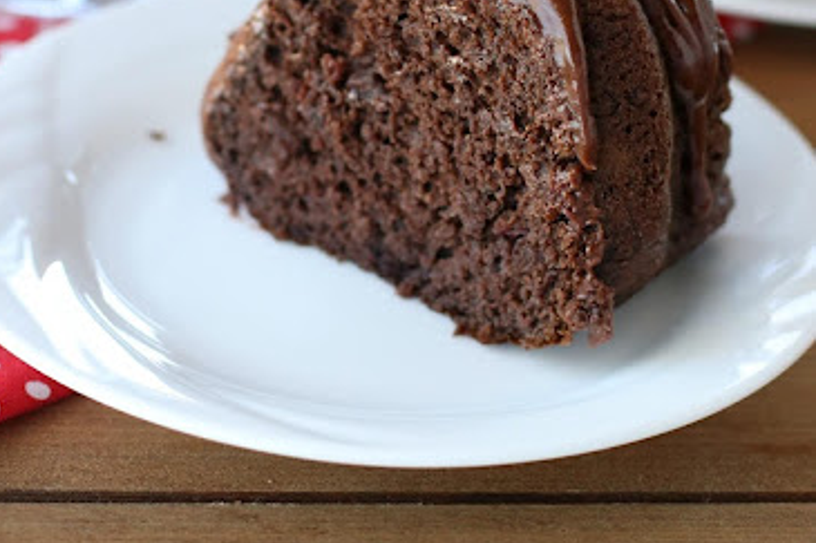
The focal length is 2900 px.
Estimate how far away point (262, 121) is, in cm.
60.9
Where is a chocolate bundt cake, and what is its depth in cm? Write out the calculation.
Location: (481, 97)
Edge pixels: (235, 34), (723, 168)
Apparent span = √((723 − 235)² + (168 − 34)²) = 506 px
Real span ≈ 10.0 cm
Depth = focal length × real span / apparent span = 2900 × 10.0 / 506 = 57.3 cm
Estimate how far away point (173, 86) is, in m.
0.653
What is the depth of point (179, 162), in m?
0.629
